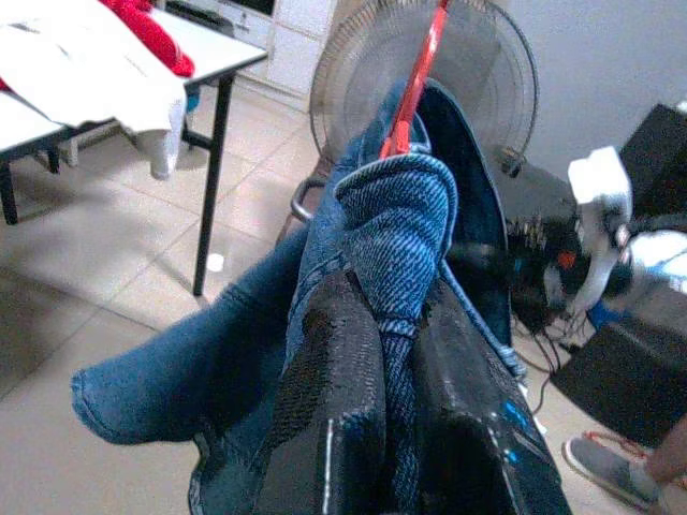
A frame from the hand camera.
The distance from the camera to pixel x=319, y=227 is 5 in.
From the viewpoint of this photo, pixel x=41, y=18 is 19 in away.
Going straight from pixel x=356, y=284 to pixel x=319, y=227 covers 2 in.
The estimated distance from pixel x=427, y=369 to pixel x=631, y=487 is 58 in.
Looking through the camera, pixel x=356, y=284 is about 3 in away.
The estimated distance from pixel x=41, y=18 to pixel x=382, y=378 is 24 in.
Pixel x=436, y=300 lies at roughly 3 in from the camera.
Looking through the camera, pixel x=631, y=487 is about 46 in away.
